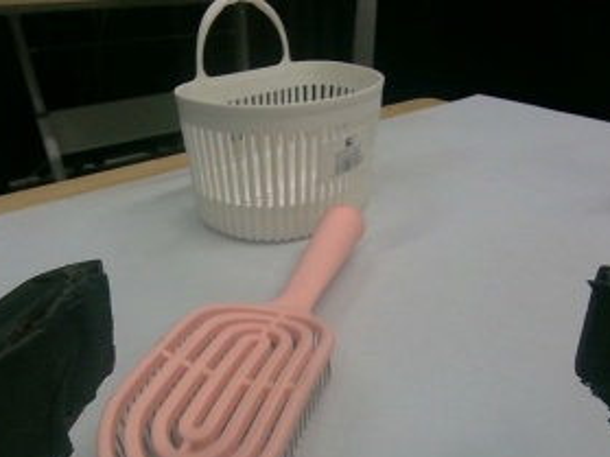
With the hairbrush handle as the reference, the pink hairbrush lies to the left in the picture.
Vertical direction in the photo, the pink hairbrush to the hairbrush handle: up.
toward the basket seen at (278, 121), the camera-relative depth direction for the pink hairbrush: farther
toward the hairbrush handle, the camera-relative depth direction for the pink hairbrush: farther
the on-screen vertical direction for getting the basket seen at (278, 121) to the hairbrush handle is down
